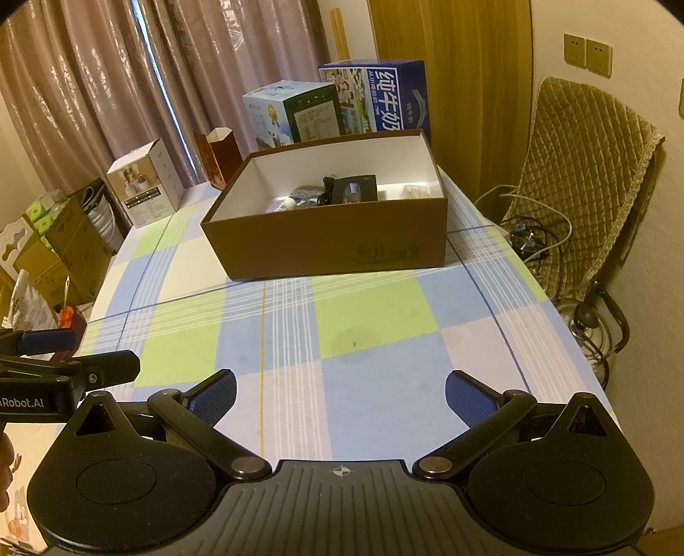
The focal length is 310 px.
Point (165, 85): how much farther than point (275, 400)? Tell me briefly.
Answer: Around 30.1 inches, I think.
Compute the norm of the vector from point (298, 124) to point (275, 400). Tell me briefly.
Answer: ~20.4 inches
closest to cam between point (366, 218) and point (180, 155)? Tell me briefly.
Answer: Point (366, 218) is nearer the lens.
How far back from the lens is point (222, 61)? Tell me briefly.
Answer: 44.8 inches or so.
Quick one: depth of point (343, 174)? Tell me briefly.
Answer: It's roughly 23.6 inches from the lens.
